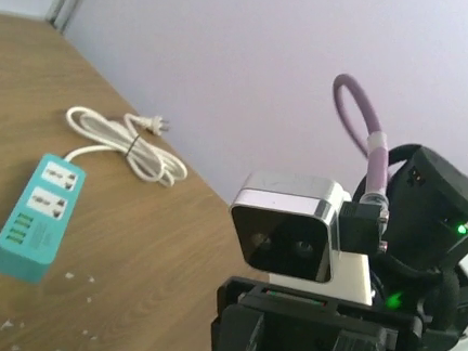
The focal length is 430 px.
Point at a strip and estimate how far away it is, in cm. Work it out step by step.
Location: (38, 215)
Endpoints: (15, 207), (63, 233)
Size in pixels = √((63 - 15)² + (233 - 207)²) = 55 px
Actual size ≈ 4.9 cm
Distance = focal length · actual size / size in pixels = 430 · 4.9 / 55 = 38.3 cm
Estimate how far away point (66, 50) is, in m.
0.72
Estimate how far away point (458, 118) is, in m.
0.63
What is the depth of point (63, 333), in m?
0.38
